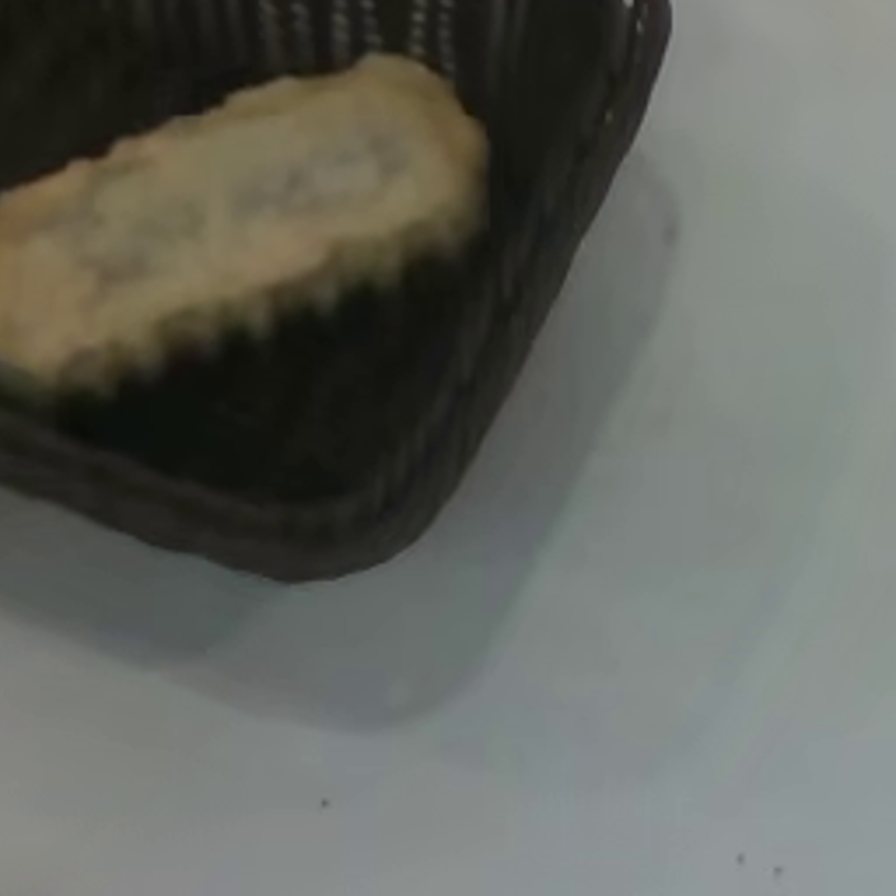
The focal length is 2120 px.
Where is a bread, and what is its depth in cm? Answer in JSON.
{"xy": [218, 211], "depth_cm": 53.6}
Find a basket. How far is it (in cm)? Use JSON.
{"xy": [603, 15], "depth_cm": 52.8}
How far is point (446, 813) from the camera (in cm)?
53.4
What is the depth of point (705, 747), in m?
0.543
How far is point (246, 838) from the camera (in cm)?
53.0
